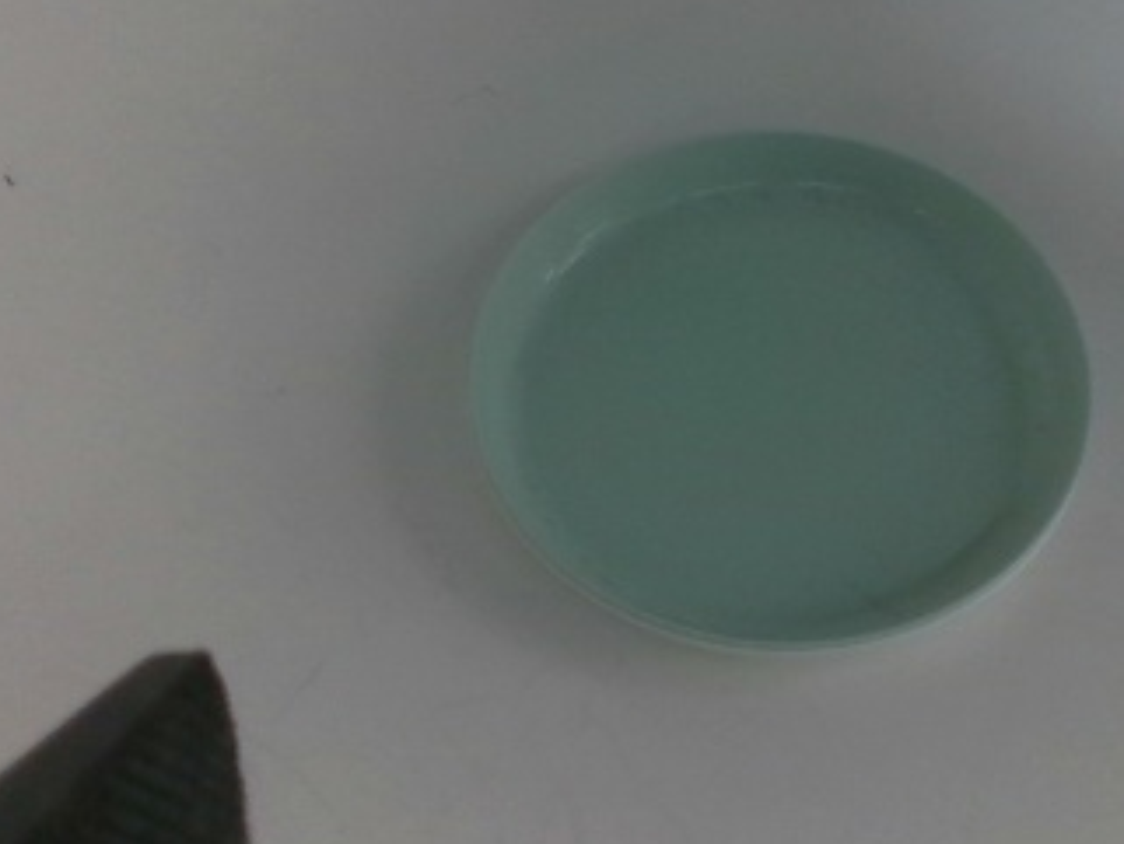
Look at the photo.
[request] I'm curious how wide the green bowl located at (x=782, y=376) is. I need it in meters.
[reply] Approximately 0.182 m
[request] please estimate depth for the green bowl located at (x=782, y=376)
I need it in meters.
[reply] Approximately 0.487 m
